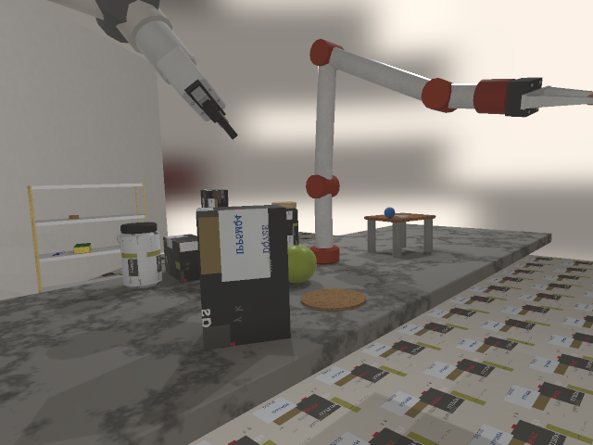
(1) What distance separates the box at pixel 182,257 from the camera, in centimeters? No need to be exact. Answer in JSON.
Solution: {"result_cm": 77}
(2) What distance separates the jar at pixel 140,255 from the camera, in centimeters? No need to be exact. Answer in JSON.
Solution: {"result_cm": 73}
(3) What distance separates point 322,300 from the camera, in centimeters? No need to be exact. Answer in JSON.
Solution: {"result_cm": 61}
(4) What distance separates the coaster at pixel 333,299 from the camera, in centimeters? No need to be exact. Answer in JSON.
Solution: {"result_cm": 61}
